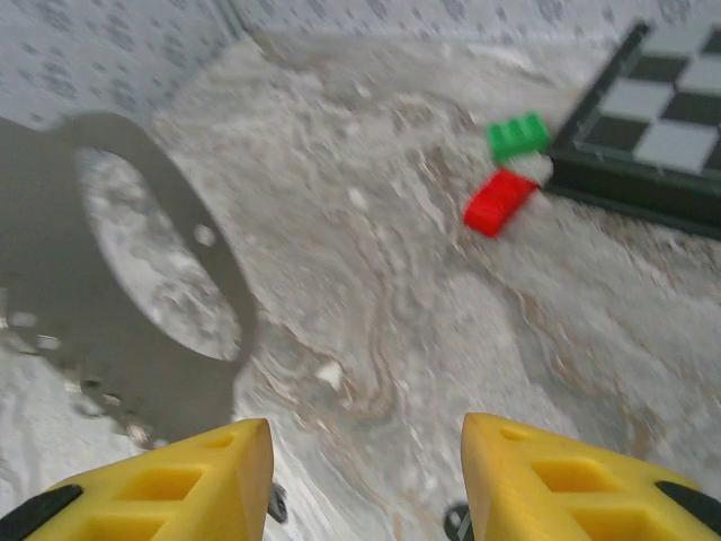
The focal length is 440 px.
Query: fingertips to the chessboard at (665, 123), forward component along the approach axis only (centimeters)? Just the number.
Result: 26.1
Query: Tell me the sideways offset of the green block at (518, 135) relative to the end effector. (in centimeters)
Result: 13.6 right
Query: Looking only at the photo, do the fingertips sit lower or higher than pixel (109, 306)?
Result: lower
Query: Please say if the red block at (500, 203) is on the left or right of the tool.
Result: right
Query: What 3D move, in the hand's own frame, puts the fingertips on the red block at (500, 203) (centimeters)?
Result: 10.9 right / 2.8 down / 26.7 forward
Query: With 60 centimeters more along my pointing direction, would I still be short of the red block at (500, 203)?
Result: nope
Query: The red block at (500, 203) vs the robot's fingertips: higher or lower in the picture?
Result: higher
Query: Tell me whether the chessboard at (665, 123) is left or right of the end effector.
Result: right
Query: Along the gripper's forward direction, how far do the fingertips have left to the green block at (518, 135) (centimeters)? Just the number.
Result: 32.4
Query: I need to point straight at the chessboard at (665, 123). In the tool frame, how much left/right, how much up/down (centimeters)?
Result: 22.0 right / 3.4 up
